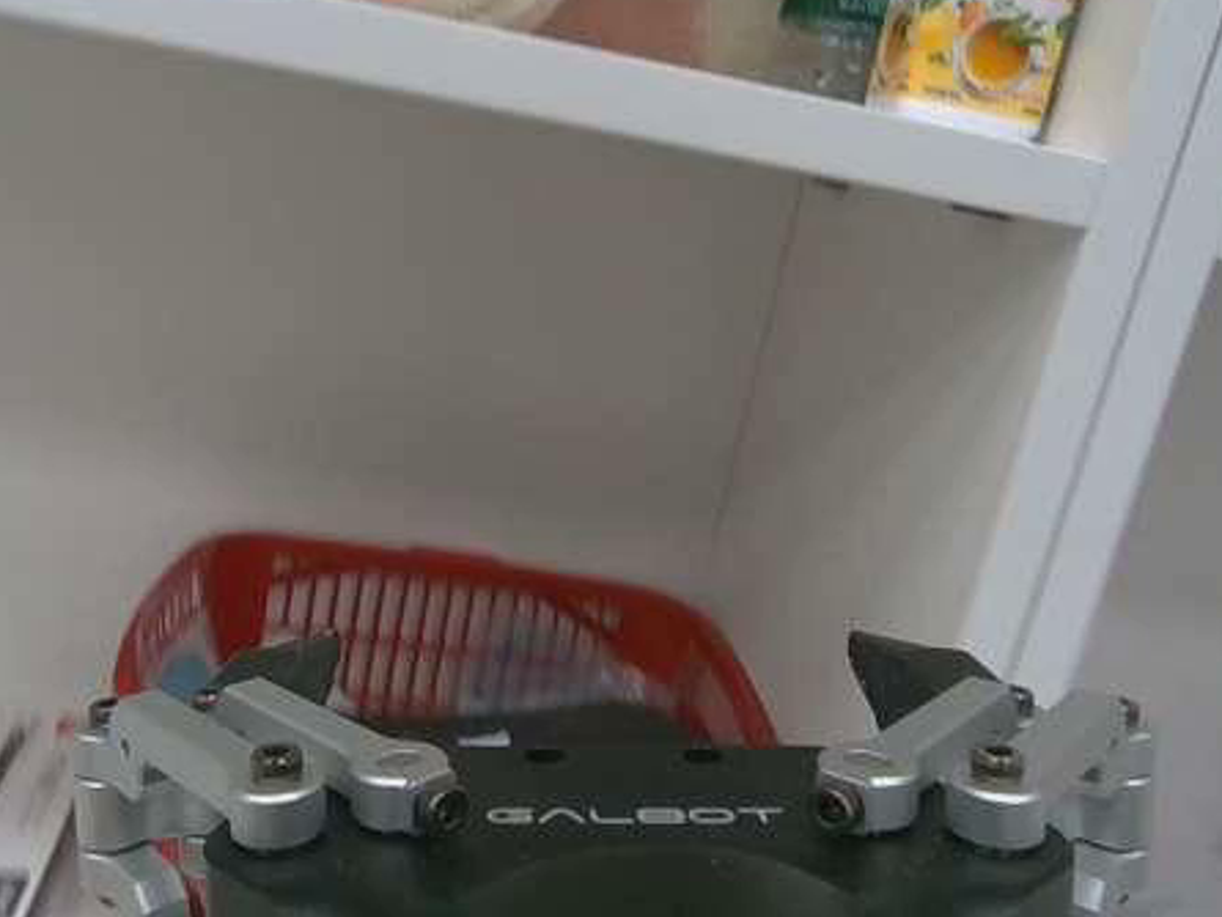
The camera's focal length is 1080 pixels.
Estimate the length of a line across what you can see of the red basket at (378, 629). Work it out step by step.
Actual span ≈ 25.3 cm
Edges: (138, 609), (735, 661)
Span in the image = sqrt((735 - 138)^2 + (661 - 609)^2) = 599 px
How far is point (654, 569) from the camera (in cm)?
54.7
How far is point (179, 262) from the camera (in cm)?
48.7
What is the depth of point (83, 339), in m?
0.492
